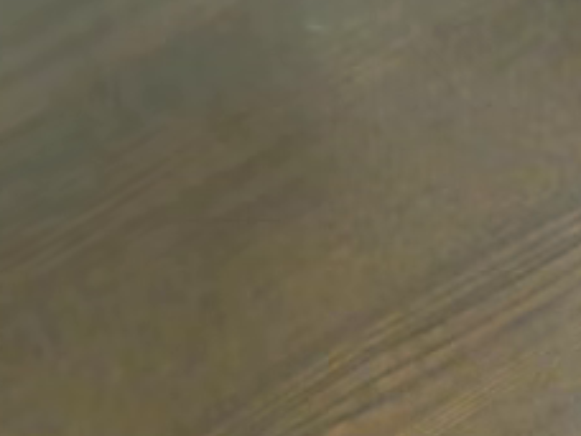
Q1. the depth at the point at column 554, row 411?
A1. About 41.7 cm.

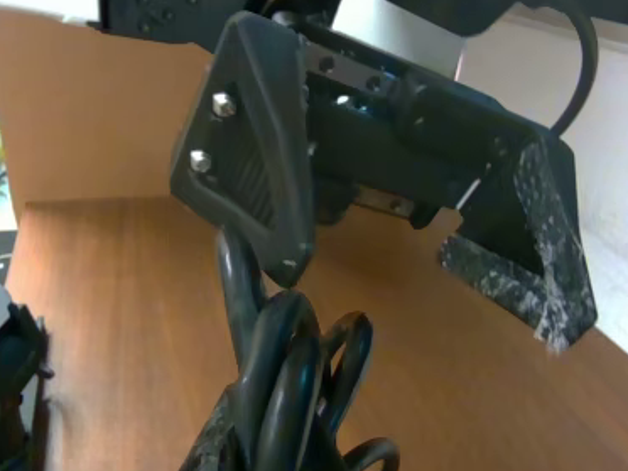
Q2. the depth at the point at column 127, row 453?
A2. About 52.8 cm.

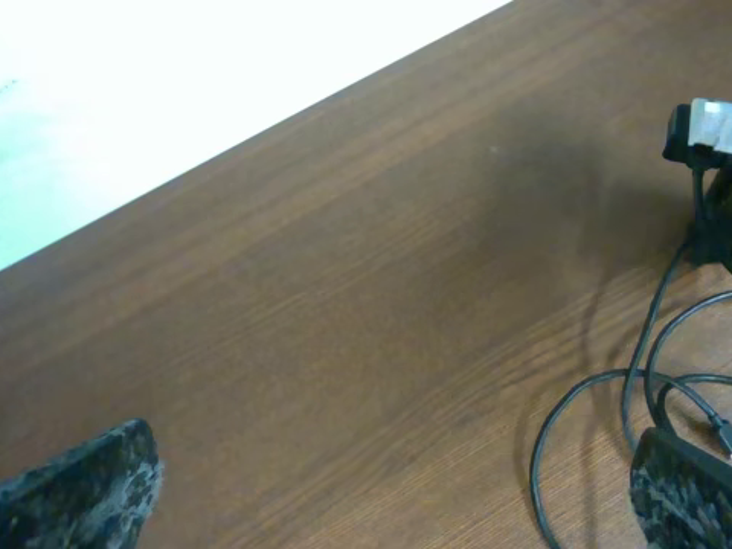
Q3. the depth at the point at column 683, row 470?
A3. About 7.6 cm.

